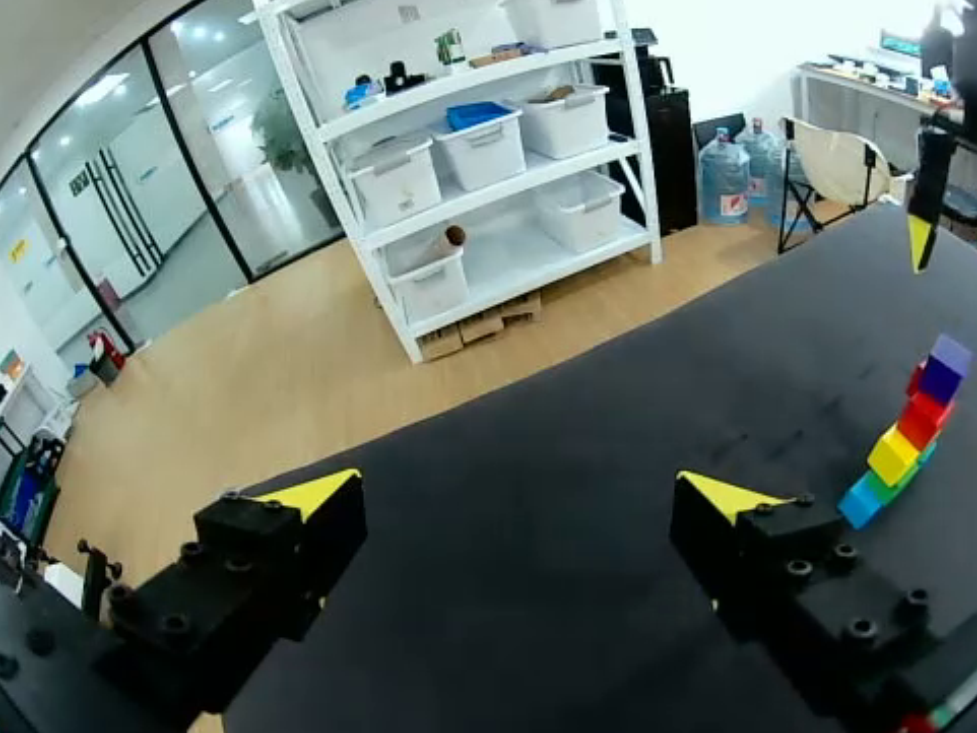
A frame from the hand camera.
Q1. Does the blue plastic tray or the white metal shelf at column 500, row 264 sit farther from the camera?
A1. white metal shelf

